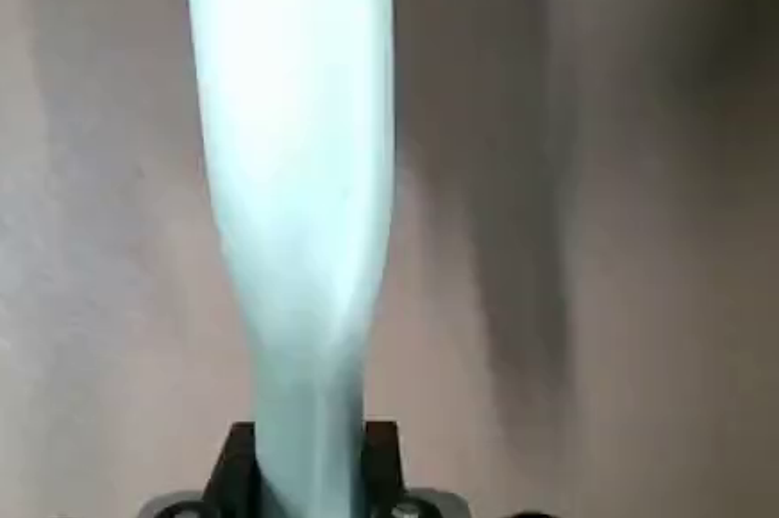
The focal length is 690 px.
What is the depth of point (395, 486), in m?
0.12
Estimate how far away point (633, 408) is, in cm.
25.6
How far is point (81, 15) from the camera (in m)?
0.22
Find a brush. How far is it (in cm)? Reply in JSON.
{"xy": [288, 102], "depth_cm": 10.5}
